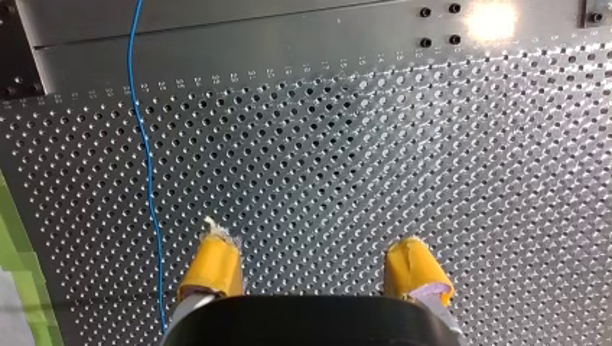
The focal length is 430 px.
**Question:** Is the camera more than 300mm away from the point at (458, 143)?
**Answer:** Yes.

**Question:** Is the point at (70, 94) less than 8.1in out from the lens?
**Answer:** No.

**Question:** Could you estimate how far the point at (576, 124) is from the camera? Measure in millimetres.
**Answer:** 487

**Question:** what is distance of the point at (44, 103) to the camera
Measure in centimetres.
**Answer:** 48.8

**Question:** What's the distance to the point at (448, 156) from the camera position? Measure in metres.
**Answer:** 0.503

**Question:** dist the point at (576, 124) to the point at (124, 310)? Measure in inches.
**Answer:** 23.8

